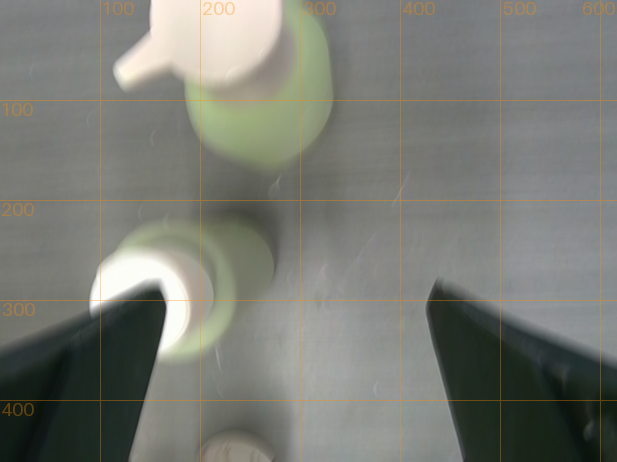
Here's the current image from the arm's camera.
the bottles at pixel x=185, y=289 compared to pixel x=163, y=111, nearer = bottles at pixel x=185, y=289
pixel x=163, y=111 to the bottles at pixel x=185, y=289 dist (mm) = 203
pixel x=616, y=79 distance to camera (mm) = 320
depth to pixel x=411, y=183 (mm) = 335
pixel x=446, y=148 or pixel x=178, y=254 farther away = pixel x=446, y=148
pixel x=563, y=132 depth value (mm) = 324
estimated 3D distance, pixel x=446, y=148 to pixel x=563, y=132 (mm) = 81
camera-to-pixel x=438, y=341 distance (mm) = 143
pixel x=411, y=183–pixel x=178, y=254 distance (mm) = 191
